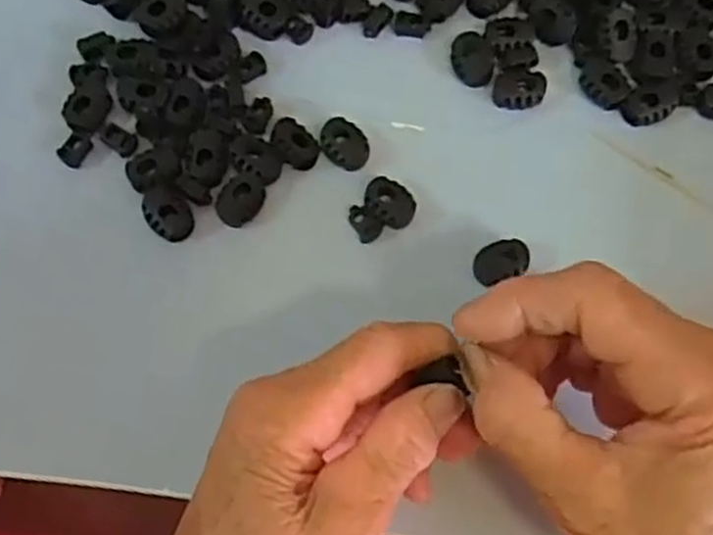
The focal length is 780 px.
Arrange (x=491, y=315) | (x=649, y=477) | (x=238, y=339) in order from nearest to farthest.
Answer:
(x=649, y=477) < (x=491, y=315) < (x=238, y=339)

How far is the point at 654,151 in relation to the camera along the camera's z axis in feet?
1.069

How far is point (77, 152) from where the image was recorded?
319mm

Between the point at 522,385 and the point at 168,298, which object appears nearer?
the point at 522,385

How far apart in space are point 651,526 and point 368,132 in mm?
189

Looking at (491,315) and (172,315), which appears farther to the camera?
(172,315)

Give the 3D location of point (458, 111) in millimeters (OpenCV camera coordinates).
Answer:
(43, -66, 332)

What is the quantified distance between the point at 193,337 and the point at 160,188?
0.198 ft

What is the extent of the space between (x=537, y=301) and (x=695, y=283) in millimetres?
114

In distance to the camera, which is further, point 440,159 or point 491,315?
point 440,159

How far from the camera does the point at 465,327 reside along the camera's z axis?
0.778ft

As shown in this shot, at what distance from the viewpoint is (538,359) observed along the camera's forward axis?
0.840 feet

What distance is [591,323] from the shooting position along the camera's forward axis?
21.7 centimetres

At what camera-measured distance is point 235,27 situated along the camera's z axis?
33.7 centimetres

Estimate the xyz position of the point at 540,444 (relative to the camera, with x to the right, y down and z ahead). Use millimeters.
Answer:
(51, 49, 217)

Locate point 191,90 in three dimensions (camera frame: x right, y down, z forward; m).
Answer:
(-0.068, -0.072, 0.323)

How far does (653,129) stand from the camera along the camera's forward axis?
1.076ft

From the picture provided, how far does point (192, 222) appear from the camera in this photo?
31.2 centimetres

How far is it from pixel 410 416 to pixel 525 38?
0.182 meters

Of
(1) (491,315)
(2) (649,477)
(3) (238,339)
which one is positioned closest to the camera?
(2) (649,477)

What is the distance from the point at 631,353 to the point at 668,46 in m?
0.176

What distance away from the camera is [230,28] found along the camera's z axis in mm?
337

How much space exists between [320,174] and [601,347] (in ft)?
0.482
